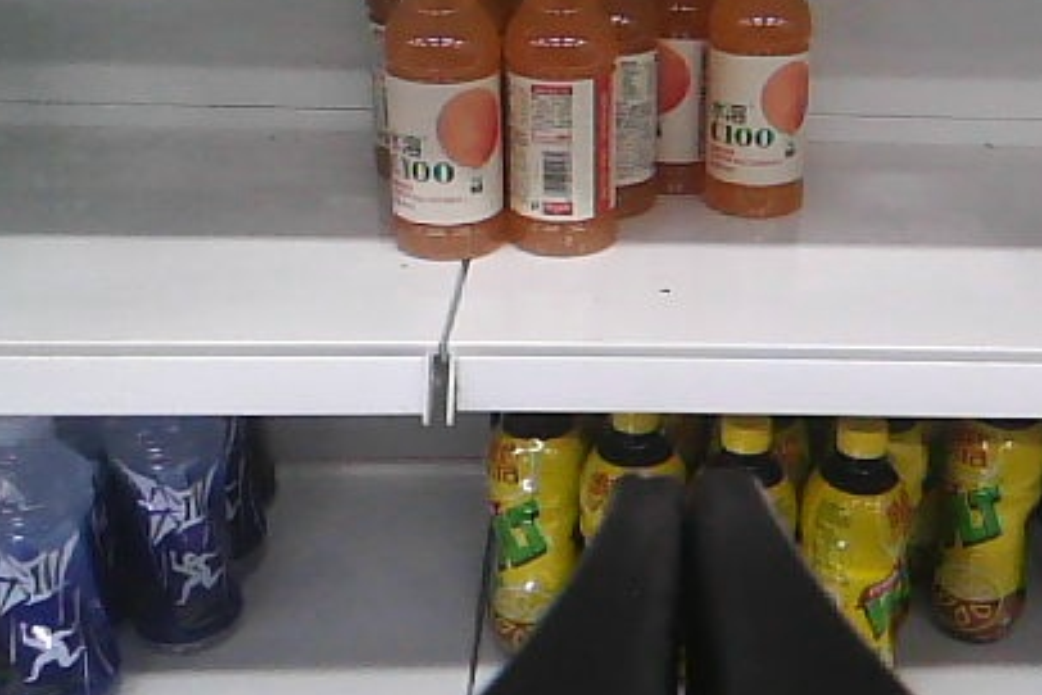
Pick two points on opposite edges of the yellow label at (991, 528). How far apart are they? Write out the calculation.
Physical size ≈ 5.5 cm
Endpoints: (945, 520), (1025, 535)
Apparent size = √((1025 - 945)² + (535 - 520)²) = 81 px
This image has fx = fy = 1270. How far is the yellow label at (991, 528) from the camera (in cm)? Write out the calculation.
Distance = focal length × physical size / apparent size = 1270 × 5.5 / 81 = 86.2 cm
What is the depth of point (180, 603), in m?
0.837
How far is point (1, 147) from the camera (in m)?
0.860
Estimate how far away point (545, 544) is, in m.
0.815
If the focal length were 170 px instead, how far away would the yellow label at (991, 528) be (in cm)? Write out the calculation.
Distance = focal length × physical size / apparent size = 170 × 5.5 / 81 = 11.5 cm
